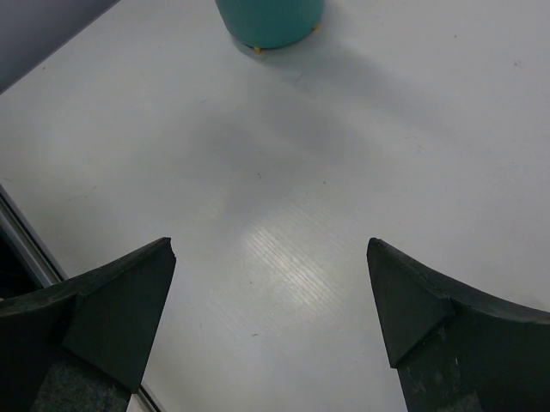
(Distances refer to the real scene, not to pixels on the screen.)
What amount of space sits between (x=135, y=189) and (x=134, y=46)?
0.255 metres

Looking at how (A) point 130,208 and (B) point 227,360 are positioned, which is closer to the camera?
(B) point 227,360

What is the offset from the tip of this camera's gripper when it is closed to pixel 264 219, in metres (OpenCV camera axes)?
(-0.015, -0.002, 0.230)

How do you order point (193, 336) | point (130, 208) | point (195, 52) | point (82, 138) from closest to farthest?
point (193, 336), point (130, 208), point (82, 138), point (195, 52)

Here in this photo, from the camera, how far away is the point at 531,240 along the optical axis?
0.327m

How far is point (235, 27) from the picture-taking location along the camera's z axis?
44.4cm

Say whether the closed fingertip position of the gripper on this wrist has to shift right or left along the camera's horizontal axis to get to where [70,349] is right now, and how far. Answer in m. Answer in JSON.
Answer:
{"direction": "left", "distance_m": 0.044}

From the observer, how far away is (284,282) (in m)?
0.348

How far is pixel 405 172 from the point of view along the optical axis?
1.230ft

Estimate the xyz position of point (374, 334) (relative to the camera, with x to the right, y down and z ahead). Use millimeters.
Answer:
(87, 124, 317)

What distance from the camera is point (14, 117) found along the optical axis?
1.651 ft

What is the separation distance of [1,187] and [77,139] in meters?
0.120

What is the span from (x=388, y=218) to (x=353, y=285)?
8.1 cm

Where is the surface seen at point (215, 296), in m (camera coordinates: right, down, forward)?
(-0.071, 0.098, 0.354)

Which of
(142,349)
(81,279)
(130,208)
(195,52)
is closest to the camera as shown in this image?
(81,279)

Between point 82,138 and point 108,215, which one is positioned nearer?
point 108,215

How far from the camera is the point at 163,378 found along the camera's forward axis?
0.330 meters

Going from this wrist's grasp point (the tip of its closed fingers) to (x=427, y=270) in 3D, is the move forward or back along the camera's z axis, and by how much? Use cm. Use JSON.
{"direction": "back", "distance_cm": 4.5}

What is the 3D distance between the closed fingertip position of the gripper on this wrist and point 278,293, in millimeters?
209

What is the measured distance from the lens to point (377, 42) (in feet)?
1.488

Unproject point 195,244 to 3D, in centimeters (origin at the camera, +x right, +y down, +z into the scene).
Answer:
(-9.8, 4.6, 38.0)

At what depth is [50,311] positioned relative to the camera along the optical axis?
0.072 meters

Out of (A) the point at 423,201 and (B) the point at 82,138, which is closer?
(A) the point at 423,201

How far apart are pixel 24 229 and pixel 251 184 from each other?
297 mm

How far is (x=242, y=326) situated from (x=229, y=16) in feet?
1.246

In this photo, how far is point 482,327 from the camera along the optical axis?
0.208 feet

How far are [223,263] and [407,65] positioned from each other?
13.32 inches
